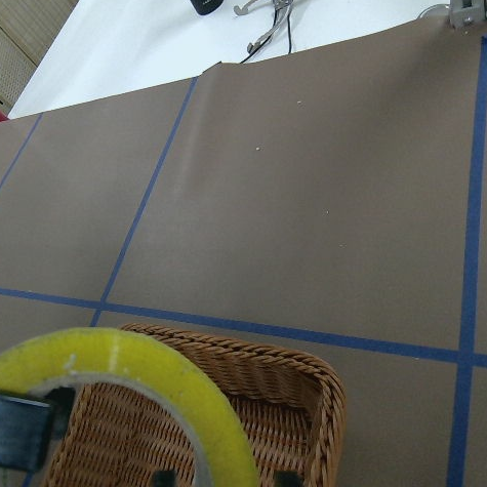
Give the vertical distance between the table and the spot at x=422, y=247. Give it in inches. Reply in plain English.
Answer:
Its height is 0.0 in.
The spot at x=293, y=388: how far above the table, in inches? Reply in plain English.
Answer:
Its height is 1.4 in.
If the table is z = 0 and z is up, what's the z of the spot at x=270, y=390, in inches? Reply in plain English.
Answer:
Its height is 1.0 in.
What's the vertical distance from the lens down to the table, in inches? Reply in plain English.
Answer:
The camera is at 16.0 in.
